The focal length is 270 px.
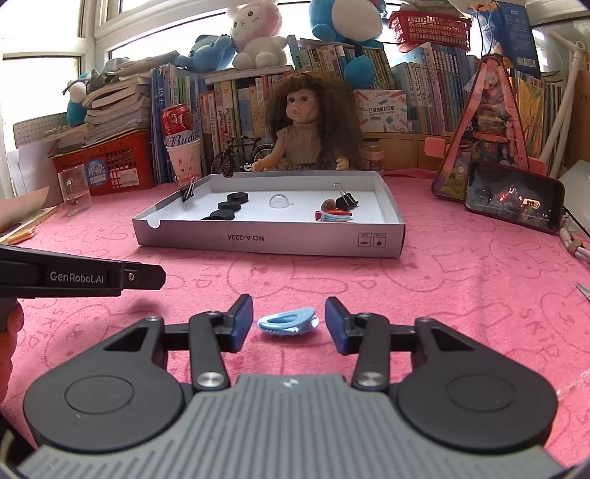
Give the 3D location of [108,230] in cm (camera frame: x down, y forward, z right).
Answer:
(-0.7, 36.7, -29.0)

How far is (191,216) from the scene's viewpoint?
1.258 ft

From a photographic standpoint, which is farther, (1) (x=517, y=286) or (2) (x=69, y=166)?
(2) (x=69, y=166)

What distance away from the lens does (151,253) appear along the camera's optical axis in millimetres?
287

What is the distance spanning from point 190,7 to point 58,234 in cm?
75.9

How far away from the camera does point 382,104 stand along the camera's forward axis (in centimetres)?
52.8

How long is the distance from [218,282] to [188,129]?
42.5 centimetres

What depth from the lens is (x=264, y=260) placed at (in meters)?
0.263

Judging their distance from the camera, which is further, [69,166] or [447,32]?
[69,166]

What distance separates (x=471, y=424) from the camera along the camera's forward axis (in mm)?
35

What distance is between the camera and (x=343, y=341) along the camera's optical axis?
0.090 meters

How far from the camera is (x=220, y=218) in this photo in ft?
1.133

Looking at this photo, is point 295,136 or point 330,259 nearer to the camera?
point 330,259

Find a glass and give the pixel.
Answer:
(74, 190)

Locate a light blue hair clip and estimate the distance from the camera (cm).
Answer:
(288,321), 16.5 cm

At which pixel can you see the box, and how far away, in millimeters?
[269,240], 266 millimeters

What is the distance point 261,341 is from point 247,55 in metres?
0.649

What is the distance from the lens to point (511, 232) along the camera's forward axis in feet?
0.927

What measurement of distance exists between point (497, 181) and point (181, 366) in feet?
1.454

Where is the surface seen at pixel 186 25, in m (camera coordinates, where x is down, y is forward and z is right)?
(-0.675, 0.646, -0.340)
